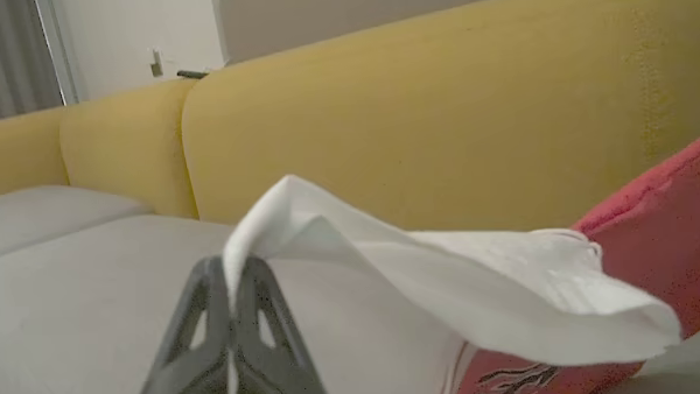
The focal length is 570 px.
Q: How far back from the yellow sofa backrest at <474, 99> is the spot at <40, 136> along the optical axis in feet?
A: roughly 4.8 feet
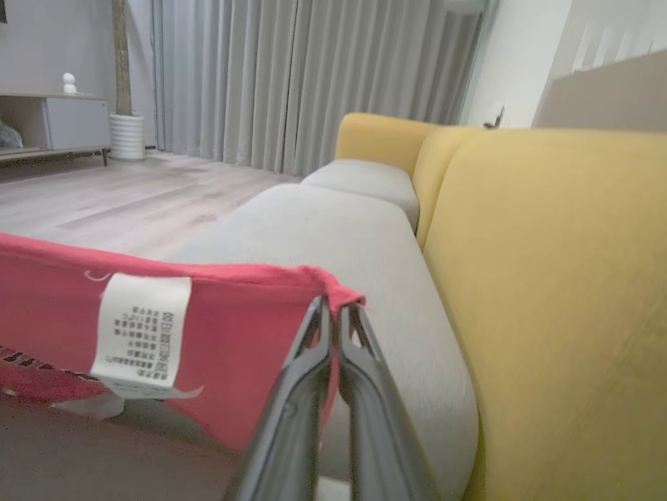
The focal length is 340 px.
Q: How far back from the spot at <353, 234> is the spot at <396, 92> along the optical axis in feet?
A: roughly 7.5 feet
